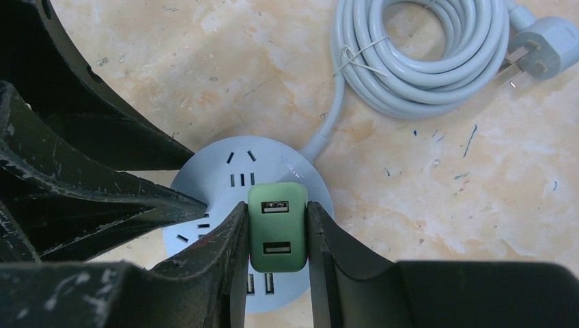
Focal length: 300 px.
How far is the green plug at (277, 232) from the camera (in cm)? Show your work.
True size ~ 3.9 cm
Edges: (277, 183), (277, 272)
Size in pixels = 272 - 183 = 89 px
Distance from the camera = focal length * true size / size in pixels = 300 * 3.9 / 89 = 13.1 cm
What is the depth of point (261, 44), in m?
0.213
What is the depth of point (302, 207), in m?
0.131
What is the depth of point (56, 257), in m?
0.128
